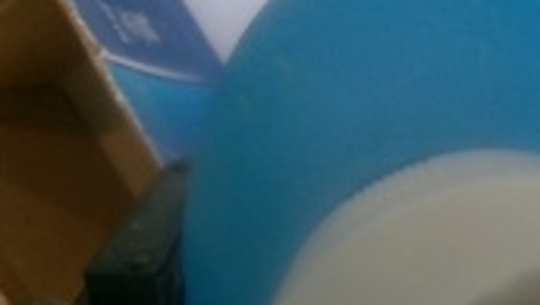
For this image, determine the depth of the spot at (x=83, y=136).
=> Looking through the camera, the spot at (x=83, y=136) is about 16.8 in away.
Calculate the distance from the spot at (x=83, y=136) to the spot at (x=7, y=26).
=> The direct distance between the spot at (x=83, y=136) and the spot at (x=7, y=26) works out to 5.2 in.
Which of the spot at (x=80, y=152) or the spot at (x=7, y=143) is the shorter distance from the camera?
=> Of the two, the spot at (x=80, y=152) and the spot at (x=7, y=143), the one nearest the camera is the spot at (x=7, y=143).
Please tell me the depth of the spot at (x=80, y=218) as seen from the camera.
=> From the viewpoint of this photo, the spot at (x=80, y=218) is 14.7 in away.
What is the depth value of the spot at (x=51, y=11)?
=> Along the camera's viewing axis, the spot at (x=51, y=11) is 12.5 in out.
